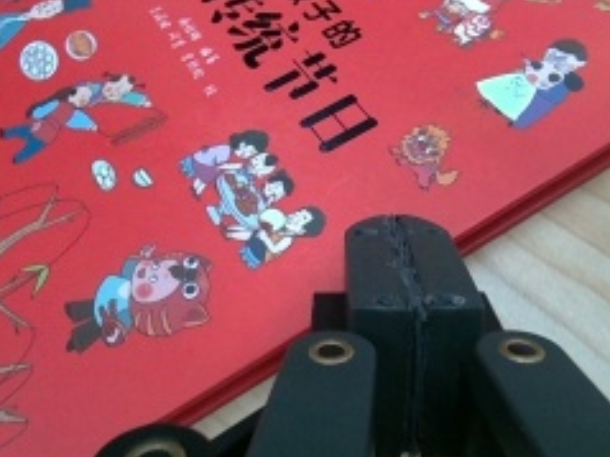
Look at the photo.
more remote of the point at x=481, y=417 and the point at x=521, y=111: the point at x=521, y=111
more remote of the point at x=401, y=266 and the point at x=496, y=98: the point at x=496, y=98
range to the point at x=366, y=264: 0.078 m
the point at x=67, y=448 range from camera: 0.088 m
